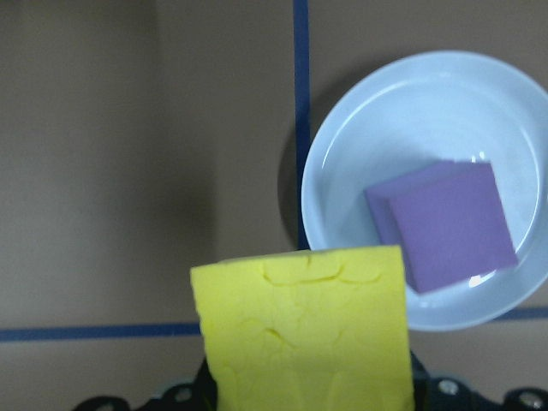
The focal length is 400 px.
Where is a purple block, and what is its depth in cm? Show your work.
Location: (445, 223)
Edges: (382, 243), (502, 205)
Size in pixels = √((502 - 382)² + (243 - 205)²) = 126 px
Real size ≈ 7.4 cm
Distance from the camera = focal length × real size / size in pixels = 400 × 7.4 / 126 = 23.5 cm
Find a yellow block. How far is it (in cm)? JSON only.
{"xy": [305, 324], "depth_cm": 11.0}
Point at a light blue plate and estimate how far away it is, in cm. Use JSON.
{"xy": [390, 137], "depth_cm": 26.7}
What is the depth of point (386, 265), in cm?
10.9
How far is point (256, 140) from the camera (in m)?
0.272
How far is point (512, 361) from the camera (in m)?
0.295
